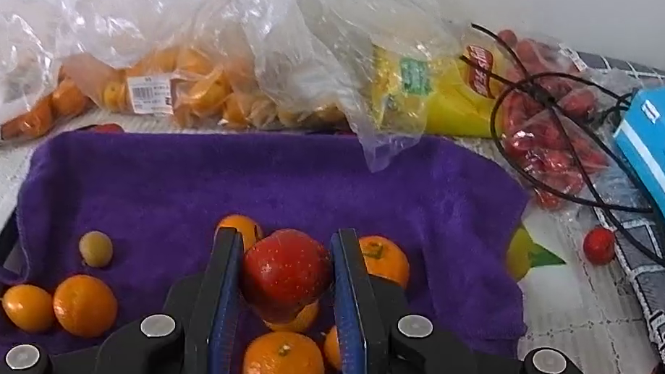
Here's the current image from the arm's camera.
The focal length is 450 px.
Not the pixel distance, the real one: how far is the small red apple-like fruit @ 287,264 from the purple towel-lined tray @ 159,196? 25.7 cm
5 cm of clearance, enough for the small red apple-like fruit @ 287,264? yes
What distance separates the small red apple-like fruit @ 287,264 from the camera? 10.6 cm
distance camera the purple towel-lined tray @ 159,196 34.1 cm
